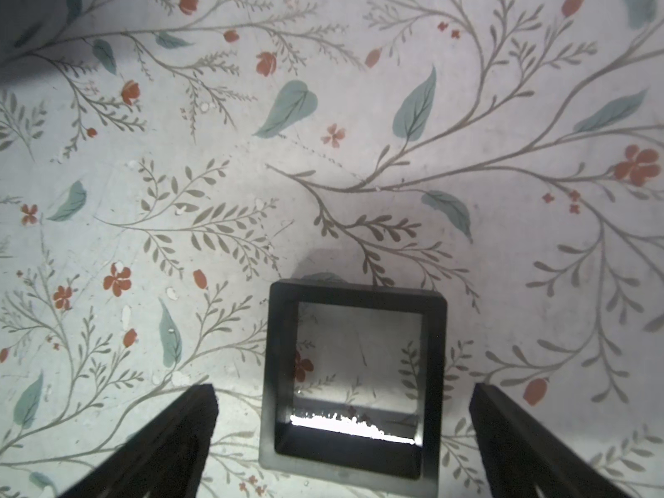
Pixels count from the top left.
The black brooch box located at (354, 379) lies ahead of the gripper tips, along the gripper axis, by three centimetres.
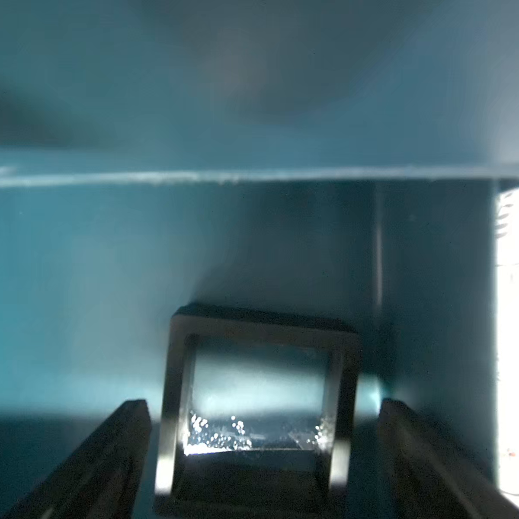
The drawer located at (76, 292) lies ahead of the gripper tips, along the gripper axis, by four centimetres.
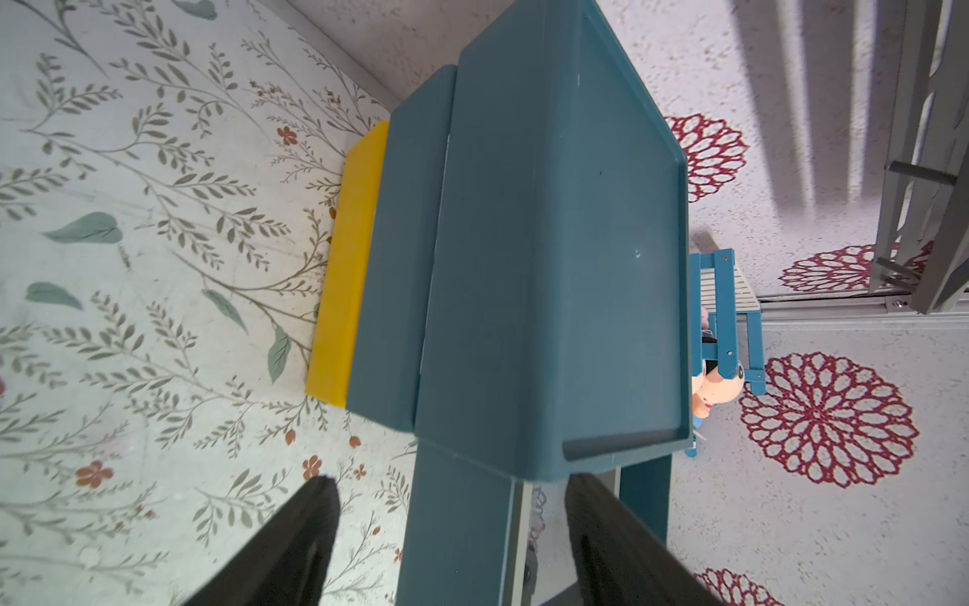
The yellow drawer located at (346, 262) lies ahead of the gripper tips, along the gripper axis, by seventeen centimetres.
